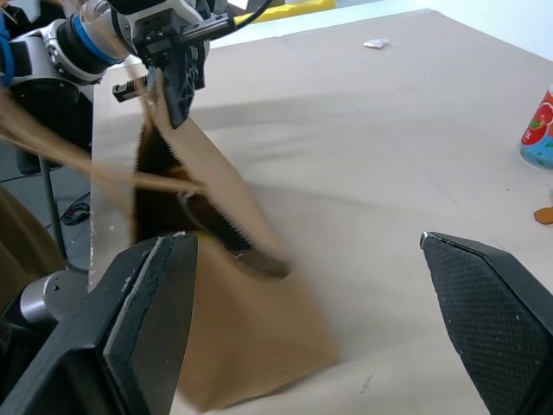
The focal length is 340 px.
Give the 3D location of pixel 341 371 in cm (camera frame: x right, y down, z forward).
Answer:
(5.1, 11.6, 24.3)

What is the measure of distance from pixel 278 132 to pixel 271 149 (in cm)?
3.9

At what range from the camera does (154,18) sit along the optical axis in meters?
0.254

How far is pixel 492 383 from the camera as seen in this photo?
0.231 ft

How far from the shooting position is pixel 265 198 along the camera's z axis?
380mm

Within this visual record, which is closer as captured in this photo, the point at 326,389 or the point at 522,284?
the point at 522,284

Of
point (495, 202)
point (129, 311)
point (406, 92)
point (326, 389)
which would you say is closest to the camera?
point (129, 311)

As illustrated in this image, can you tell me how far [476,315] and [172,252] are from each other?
0.069m

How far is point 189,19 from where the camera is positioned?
0.260 m

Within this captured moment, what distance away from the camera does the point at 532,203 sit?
34.7 cm

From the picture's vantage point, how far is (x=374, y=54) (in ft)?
2.103

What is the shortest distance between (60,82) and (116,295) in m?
0.386

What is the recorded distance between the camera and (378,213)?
1.159 feet

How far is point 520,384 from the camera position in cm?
6.3

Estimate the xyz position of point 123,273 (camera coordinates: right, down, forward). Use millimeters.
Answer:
(-30, 13, 69)

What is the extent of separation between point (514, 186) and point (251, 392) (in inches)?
13.50

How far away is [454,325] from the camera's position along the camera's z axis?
0.085 m

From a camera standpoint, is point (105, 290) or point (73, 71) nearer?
point (105, 290)

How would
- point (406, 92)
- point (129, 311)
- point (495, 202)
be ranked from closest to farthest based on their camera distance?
point (129, 311) → point (495, 202) → point (406, 92)

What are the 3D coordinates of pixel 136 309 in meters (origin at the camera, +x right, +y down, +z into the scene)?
(-0.024, 0.018, 0.061)

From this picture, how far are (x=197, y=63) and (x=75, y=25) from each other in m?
0.142

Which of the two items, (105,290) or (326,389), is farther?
(326,389)

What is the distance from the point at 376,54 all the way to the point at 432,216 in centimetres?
41.7
